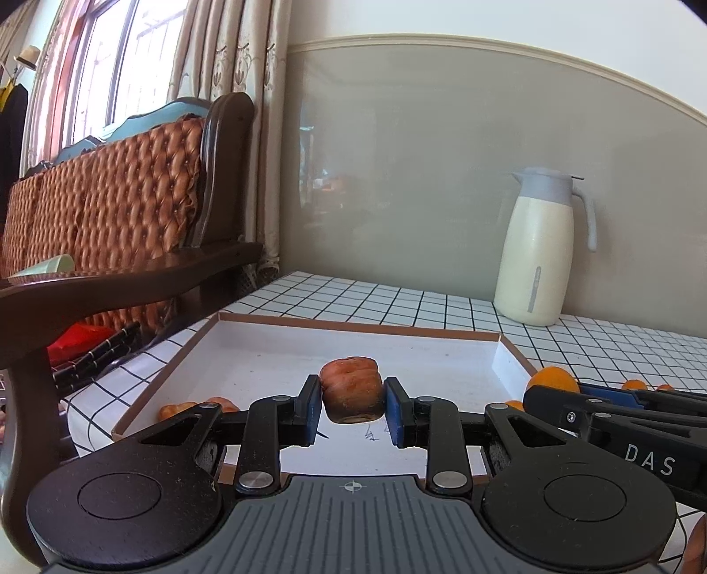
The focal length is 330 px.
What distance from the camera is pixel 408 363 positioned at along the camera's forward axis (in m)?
0.364

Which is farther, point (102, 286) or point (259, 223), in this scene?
point (259, 223)

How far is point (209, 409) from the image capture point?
0.090 m

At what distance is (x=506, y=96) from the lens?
52.3 cm

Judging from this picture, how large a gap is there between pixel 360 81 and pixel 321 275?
0.441 metres

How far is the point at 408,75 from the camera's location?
22.34 inches

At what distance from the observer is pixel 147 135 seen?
23.13 inches

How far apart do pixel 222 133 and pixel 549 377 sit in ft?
2.164

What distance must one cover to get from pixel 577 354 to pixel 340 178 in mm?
569

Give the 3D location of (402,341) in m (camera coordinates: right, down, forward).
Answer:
(0.053, 0.040, 0.360)

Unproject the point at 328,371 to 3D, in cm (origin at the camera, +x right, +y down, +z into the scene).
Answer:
(-1.1, 2.9, 14.2)

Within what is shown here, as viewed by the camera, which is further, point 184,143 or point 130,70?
point 130,70

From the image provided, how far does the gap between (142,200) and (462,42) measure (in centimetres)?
76.9

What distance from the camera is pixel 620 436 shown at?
0.078 meters

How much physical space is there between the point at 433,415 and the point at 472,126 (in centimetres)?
65.2

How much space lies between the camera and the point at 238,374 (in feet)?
1.057

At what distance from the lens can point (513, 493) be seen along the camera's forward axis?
0.173 feet

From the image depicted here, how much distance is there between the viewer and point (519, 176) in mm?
495

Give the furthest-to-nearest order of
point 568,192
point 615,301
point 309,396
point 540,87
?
point 615,301 → point 540,87 → point 568,192 → point 309,396

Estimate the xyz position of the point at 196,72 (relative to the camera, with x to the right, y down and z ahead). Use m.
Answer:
(-0.387, -0.572, 0.593)

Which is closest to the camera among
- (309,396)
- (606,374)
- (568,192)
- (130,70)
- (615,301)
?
(309,396)

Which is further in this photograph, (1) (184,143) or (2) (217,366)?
(1) (184,143)

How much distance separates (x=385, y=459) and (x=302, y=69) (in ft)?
2.559
